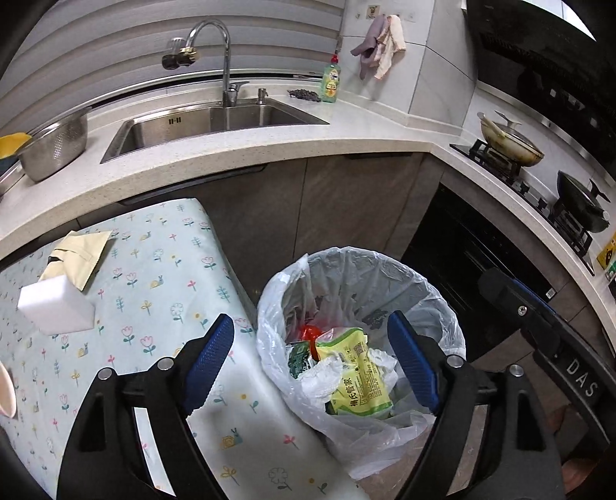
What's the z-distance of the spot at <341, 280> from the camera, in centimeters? Around 35.1 centimeters.
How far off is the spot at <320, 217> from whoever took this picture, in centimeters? 67.2 centimeters.
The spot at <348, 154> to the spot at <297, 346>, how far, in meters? Close to 0.453 meters.
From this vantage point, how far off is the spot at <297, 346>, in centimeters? Approximately 34.3 centimeters.
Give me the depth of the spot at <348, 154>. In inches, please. 21.7 inches from the camera.
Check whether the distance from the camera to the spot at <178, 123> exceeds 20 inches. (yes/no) Yes
